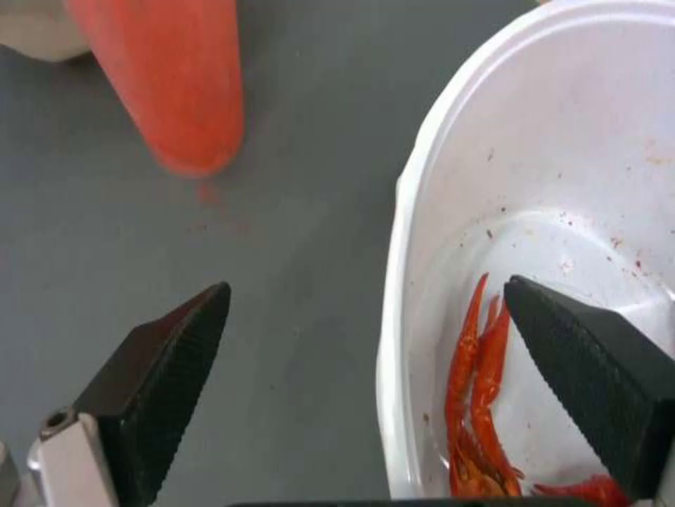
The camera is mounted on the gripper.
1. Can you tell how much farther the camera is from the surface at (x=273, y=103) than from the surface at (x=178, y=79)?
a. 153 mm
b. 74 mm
b
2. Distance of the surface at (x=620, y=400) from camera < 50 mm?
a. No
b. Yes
a
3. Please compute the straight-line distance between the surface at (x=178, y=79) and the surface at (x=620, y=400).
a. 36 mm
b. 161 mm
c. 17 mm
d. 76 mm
b
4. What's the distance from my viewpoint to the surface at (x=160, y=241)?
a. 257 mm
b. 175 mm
b
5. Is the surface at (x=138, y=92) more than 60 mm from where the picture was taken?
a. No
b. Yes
b
